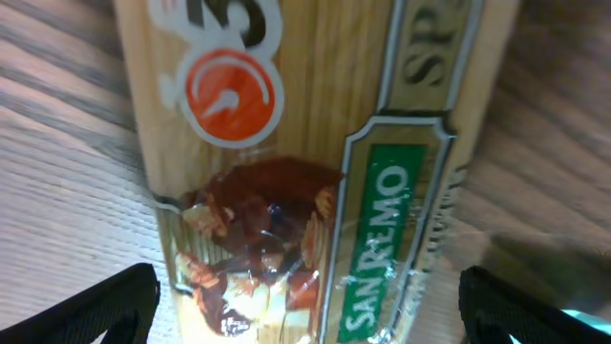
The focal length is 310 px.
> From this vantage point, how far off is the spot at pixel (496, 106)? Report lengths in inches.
Approximately 3.9 inches
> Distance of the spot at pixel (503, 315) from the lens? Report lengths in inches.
Approximately 2.9 inches
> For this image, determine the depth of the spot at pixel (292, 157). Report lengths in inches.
Approximately 2.6 inches
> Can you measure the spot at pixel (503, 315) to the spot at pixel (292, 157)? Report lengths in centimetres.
Approximately 6.2 centimetres
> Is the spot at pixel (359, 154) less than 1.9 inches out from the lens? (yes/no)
No
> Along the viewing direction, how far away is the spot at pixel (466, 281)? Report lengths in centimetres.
Approximately 9.0 centimetres
